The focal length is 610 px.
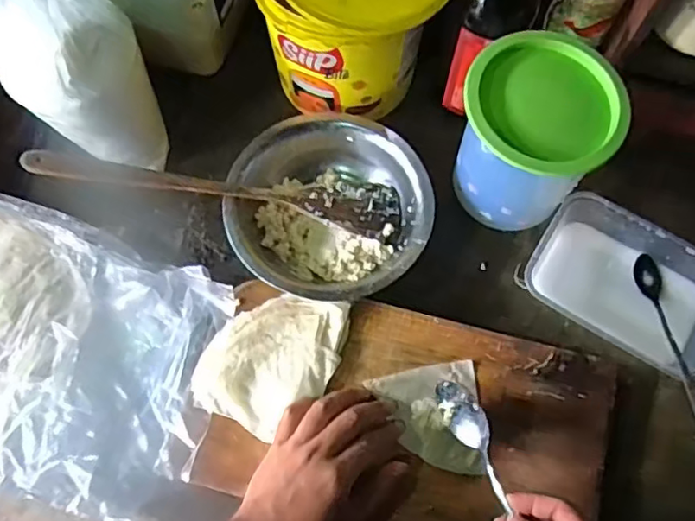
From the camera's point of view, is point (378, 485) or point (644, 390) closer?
point (378, 485)

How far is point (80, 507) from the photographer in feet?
1.690

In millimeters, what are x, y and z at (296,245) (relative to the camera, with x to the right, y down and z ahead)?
(-49, -14, 589)

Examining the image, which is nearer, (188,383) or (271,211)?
(188,383)

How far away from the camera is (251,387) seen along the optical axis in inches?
20.74

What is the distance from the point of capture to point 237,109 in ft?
2.144

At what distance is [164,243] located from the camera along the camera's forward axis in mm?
602

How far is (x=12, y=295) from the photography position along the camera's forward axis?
536 mm

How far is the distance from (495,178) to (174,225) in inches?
12.25

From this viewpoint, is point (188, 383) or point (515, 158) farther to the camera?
point (188, 383)

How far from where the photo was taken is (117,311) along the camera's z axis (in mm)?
538

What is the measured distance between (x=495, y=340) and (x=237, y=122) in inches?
13.96

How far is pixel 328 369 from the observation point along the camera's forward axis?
53.0 cm

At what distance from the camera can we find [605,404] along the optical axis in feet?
1.717

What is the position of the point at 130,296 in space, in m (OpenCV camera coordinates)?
(-0.191, 0.032, 0.534)

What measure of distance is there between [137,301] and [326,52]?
0.272 metres

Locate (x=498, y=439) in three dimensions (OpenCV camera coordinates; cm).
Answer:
(13.0, 15.4, 52.5)

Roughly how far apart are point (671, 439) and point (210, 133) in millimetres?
534

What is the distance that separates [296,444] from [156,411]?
0.444 ft

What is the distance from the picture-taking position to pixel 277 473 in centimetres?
47.6
